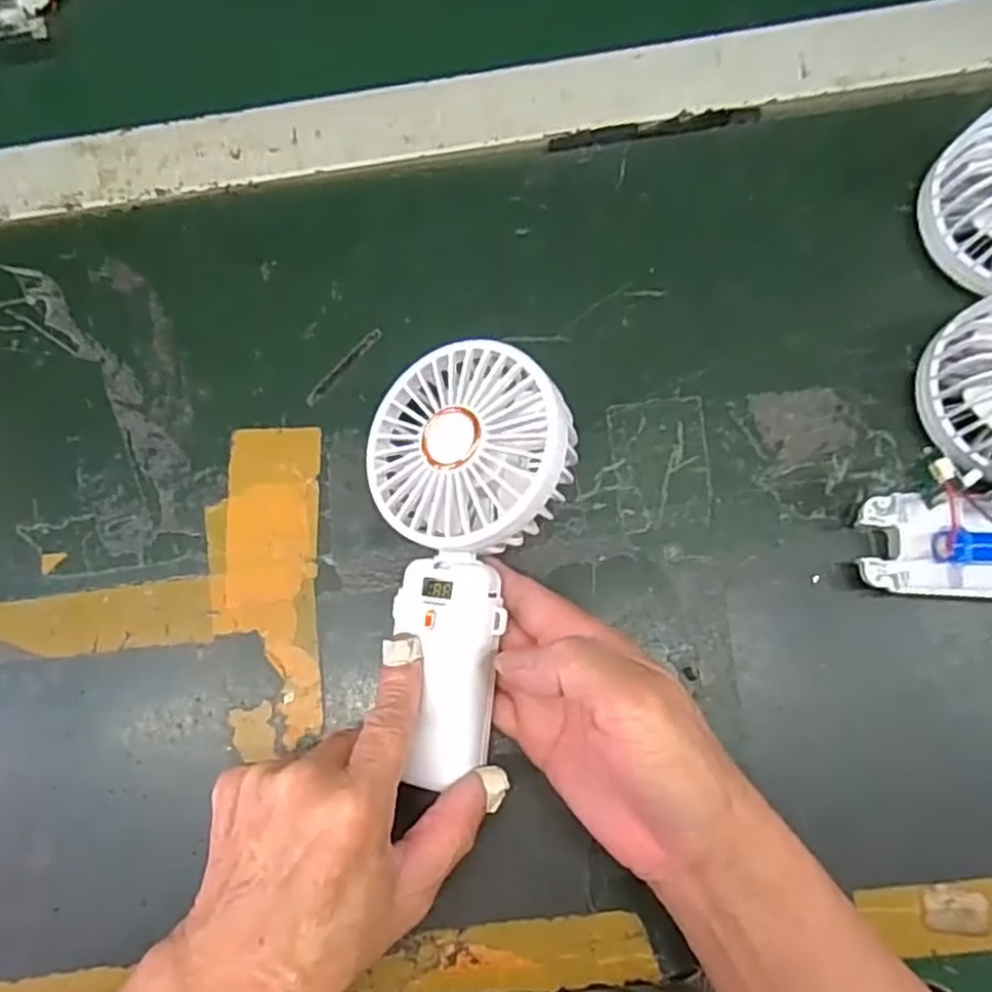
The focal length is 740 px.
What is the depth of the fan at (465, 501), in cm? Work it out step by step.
Edge pixels: (533, 359), (406, 784)
Actual span ≈ 18.4 cm
Span in the image = sqrt((533 - 406)^2 + (784 - 359)^2) = 444 px
Distance = focal length * actual span / span in the image = 740 * 18.4 / 444 = 30.7 cm
